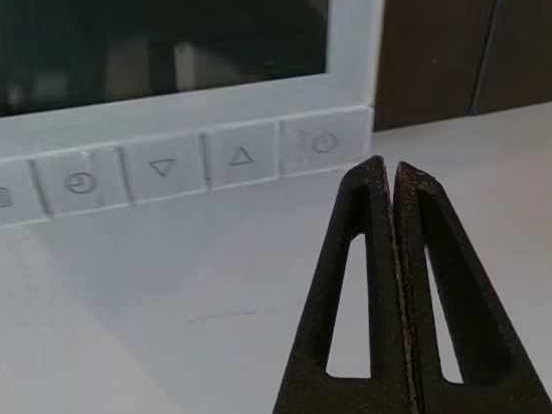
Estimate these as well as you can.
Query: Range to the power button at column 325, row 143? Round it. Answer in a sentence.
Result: The camera is 6 in from the power button at column 325, row 143.
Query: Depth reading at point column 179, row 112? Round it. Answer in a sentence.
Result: Its depth is about 5 in.
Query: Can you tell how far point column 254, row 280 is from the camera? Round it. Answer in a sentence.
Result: That's 8 in.
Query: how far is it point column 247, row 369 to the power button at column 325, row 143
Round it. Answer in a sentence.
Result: I'd say 4 in.
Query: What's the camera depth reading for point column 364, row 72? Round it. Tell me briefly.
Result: 6 in from the camera.
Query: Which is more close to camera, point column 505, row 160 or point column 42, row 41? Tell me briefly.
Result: Point column 42, row 41, it seems.
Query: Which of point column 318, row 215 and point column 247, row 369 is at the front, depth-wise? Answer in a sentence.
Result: Point column 318, row 215 is nearer.
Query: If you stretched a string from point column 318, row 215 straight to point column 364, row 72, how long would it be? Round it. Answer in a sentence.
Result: That's roughly 2 in.
